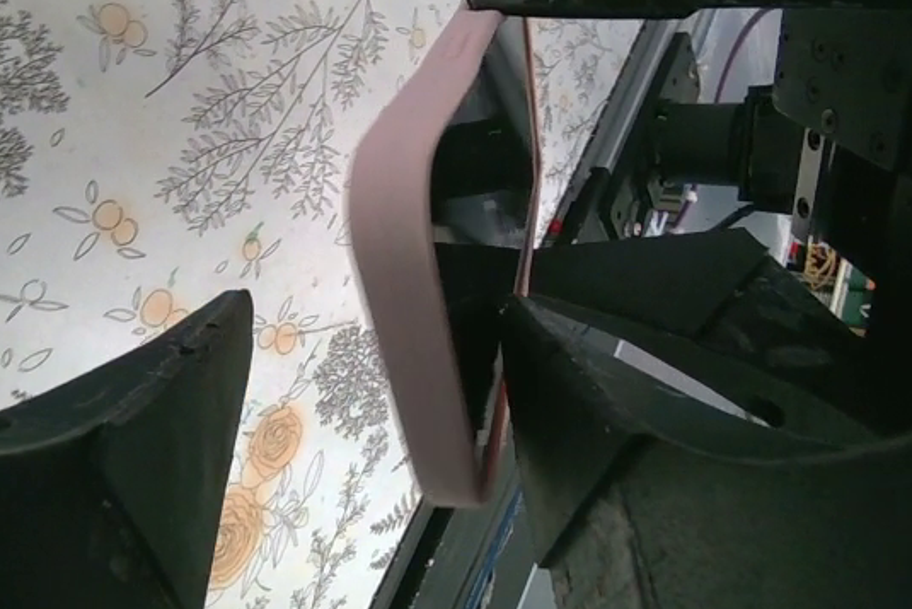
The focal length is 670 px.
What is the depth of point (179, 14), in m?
0.222
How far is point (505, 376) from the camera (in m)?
0.135
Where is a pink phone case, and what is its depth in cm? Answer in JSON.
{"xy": [391, 164], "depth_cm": 9.2}
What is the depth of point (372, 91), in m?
0.294
